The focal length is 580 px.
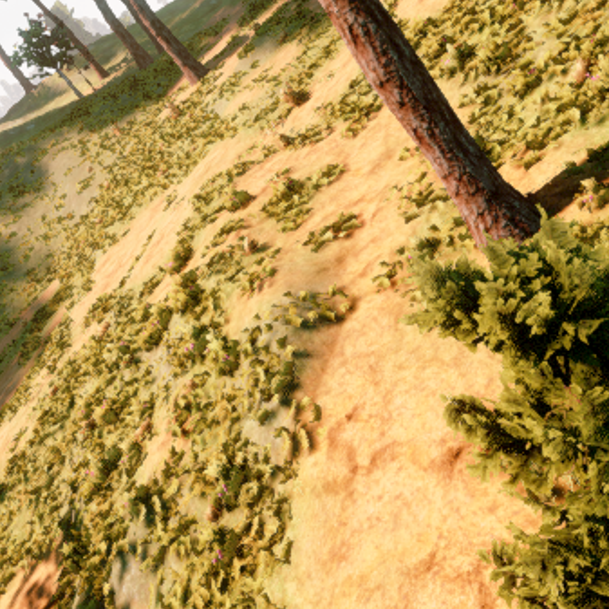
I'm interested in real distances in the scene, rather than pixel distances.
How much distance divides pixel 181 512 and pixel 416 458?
4018mm

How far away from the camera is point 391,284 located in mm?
8685

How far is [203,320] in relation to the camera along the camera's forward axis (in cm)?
1098

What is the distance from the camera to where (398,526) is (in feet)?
20.4

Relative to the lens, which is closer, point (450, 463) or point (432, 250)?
point (450, 463)

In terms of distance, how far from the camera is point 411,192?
9.98 m

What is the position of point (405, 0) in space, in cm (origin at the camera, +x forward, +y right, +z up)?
(1516, 282, 848)

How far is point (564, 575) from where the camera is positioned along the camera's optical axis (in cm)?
259

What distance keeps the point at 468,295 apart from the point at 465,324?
116 mm

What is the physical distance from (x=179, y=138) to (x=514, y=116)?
1586 cm

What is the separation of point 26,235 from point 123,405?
19.3 m

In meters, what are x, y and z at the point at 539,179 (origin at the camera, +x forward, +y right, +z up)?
(7.96, 3.20, 1.76)

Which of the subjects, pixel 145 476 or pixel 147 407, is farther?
pixel 147 407

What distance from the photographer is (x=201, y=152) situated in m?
20.0

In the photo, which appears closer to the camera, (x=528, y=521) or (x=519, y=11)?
(x=528, y=521)

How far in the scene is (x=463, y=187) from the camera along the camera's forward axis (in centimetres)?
709

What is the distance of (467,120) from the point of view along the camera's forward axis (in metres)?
10.4

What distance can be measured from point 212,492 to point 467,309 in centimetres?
700

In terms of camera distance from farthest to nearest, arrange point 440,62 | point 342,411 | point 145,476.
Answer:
1. point 440,62
2. point 145,476
3. point 342,411

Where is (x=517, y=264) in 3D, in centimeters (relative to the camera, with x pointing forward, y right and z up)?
(246, 88, 18)

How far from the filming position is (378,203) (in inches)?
411

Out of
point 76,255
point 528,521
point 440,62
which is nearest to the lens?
point 528,521

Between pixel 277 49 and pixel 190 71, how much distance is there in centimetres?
675
